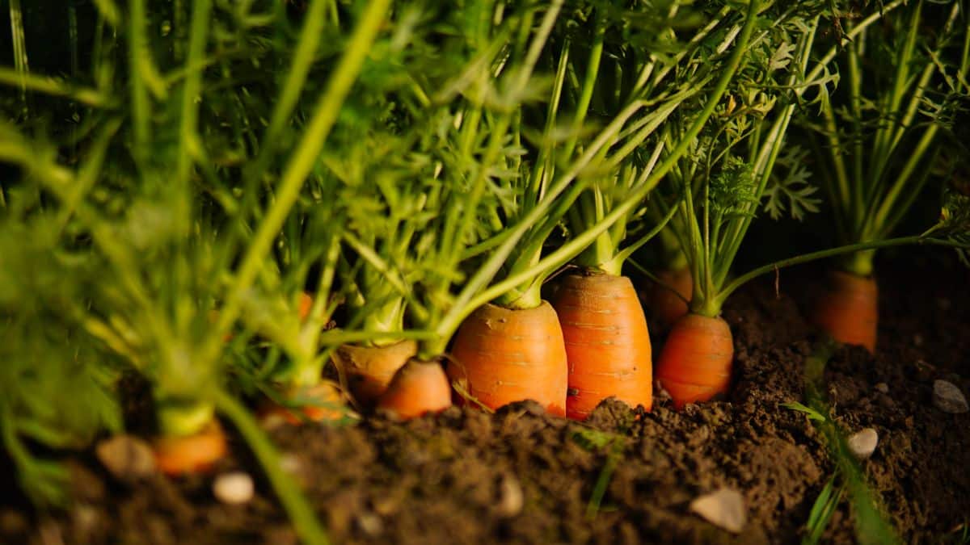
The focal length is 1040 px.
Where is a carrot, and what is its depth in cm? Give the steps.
Position in the image: (603, 343)
Edges: (593, 275), (621, 400)
Apparent size = sqrt((621 - 593)^2 + (400 - 275)^2) = 128 px
Real size ≈ 5.7 cm
Distance = focal length * real size / apparent size = 1040 * 5.7 / 128 = 46.3 cm
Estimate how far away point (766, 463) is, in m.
0.40
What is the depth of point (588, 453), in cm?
37.4
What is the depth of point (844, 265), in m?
0.58
